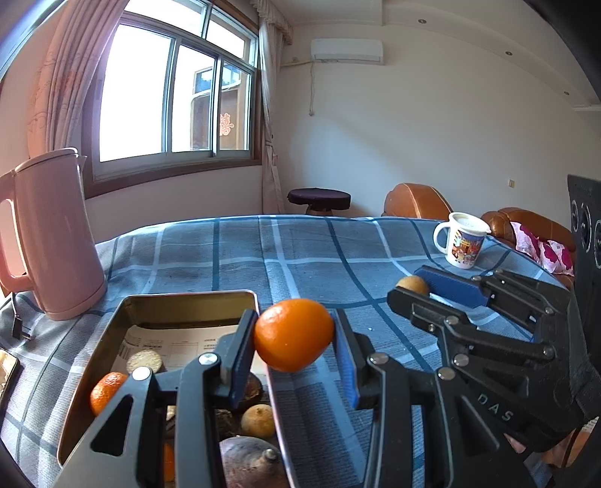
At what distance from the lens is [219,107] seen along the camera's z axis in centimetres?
146.7

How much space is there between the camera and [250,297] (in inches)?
8.76

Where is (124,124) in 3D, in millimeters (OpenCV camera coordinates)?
(-910, -714, 824)

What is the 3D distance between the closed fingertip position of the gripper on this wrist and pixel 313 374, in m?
0.09

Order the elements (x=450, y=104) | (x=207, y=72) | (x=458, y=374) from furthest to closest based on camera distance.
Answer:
(x=450, y=104)
(x=207, y=72)
(x=458, y=374)

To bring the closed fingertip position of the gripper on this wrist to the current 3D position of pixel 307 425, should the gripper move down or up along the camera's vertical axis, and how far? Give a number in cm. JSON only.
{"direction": "down", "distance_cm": 9.1}

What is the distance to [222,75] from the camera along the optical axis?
1.37 meters

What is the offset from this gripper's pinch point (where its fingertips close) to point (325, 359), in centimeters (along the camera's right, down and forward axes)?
(3.0, 6.1, 6.8)

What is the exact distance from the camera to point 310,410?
5.89 inches

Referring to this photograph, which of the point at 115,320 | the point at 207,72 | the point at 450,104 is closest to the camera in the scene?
the point at 115,320

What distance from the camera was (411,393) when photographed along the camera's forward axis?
62 millimetres

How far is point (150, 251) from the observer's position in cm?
33.1

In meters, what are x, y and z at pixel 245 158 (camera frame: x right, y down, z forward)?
(-0.456, -0.914, 1.977)

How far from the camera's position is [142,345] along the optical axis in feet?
0.62

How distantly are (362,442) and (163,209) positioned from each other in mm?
1400

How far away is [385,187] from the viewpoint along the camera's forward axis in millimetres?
2252

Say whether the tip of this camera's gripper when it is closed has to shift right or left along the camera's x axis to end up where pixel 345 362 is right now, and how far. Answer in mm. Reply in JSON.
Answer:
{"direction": "right", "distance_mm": 20}

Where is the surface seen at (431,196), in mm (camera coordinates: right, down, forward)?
(864, -377, 1222)

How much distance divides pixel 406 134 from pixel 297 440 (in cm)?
259.3

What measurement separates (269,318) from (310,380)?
11.3 cm

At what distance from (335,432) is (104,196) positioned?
46.84 inches

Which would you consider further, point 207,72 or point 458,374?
point 207,72

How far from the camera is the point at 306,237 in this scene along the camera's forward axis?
398 millimetres

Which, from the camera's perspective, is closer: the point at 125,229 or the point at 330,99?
the point at 125,229

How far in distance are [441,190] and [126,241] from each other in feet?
8.75

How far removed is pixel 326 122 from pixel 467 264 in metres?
2.30

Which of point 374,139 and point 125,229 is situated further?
point 374,139
